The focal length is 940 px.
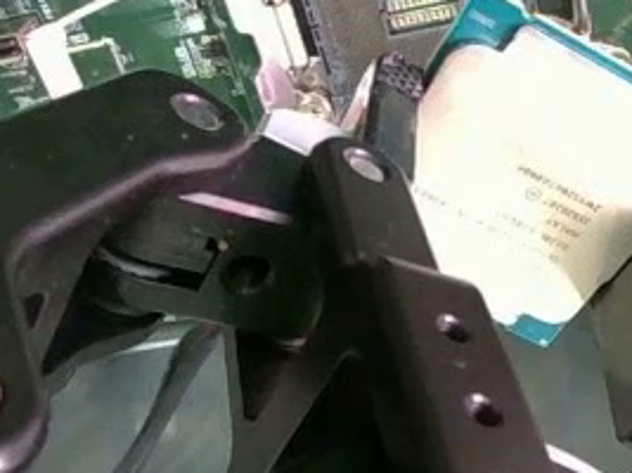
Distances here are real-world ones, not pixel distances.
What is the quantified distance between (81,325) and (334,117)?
0.535 ft

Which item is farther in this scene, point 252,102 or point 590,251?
point 252,102

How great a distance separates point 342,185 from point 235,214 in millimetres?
12

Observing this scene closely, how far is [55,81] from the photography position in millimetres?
209

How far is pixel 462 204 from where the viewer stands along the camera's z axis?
0.486 feet

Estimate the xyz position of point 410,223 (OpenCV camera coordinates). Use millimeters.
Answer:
(11, -1, 103)

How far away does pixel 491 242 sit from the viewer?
0.152 meters

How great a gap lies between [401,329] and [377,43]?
177 millimetres

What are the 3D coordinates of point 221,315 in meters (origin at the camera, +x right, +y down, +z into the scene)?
(-0.011, 0.009, 0.111)

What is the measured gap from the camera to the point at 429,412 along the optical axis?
0.074 meters

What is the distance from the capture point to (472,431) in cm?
7.4

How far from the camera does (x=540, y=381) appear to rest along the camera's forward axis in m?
0.251

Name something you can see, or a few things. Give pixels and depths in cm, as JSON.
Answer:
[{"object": "cpu", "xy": [559, 173], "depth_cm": 14.3}]

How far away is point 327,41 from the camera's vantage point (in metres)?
0.249

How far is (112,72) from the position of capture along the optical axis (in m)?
0.268

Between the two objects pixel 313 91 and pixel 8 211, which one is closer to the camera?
pixel 8 211

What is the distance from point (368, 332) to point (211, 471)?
0.185 metres

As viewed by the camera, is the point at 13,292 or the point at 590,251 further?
the point at 590,251
